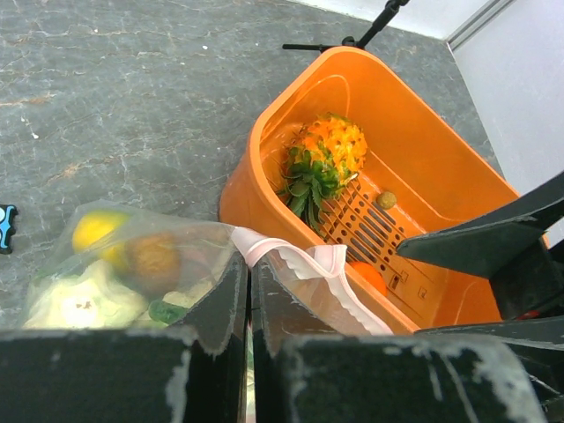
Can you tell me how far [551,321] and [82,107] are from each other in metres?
0.496

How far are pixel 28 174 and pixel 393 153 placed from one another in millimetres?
463

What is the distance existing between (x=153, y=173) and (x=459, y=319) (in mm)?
439

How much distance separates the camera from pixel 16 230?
1.225 ft

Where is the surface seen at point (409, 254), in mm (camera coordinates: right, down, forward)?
(91, 31, 282)

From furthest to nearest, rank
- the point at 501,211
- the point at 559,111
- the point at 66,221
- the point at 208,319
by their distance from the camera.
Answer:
the point at 559,111 > the point at 66,221 > the point at 501,211 > the point at 208,319

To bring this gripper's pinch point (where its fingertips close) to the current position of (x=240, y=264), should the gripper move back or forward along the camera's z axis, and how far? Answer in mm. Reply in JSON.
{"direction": "back", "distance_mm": 20}

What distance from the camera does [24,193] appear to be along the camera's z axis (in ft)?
1.279

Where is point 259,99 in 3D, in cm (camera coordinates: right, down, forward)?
(-3.6, -17.5, 59.3)

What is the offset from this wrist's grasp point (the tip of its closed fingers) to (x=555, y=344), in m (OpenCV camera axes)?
(0.149, 0.047, 0.050)

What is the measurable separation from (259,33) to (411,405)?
69.5 cm

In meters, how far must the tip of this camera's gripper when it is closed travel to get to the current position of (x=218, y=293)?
0.047

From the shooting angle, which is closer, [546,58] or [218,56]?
[218,56]

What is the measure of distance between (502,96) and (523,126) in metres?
0.086

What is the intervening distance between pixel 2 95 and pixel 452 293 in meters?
0.641

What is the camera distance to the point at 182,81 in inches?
21.19

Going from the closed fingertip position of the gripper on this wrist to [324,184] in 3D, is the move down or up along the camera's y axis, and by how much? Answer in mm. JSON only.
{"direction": "up", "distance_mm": 52}

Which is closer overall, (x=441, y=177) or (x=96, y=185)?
(x=96, y=185)

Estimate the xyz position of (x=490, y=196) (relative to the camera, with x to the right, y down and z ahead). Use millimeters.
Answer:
(277, -21, 527)

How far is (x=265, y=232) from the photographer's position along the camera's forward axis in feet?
1.215

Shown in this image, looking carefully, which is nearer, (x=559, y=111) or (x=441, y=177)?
(x=441, y=177)

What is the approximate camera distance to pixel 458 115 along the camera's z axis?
842mm

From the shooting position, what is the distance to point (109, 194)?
1.420ft

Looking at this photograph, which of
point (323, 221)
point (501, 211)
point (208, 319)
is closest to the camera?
point (208, 319)

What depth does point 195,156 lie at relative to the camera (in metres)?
0.504

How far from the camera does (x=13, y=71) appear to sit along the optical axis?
0.430 metres

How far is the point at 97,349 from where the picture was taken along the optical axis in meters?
0.032
